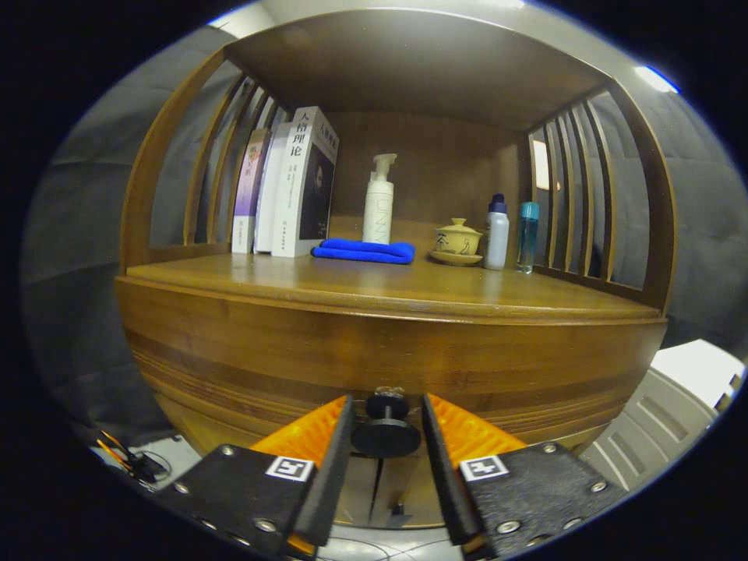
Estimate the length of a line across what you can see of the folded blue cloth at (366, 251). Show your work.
Actual size: about 14.0 cm
Opposite edges: (313, 248), (414, 254)
Apparent size = sqrt((414 - 313)^2 + (254 - 248)^2) = 101 px
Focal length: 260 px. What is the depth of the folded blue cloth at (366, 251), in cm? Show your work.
Distance = focal length * actual size / apparent size = 260 * 14.0 / 101 = 36.0 cm
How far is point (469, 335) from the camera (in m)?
0.144
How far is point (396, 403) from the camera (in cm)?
14.1
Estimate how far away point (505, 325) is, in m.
0.138
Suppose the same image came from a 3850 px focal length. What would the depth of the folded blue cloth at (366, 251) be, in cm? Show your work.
Distance = focal length * actual size / apparent size = 3850 * 14.0 / 101 = 533.7 cm
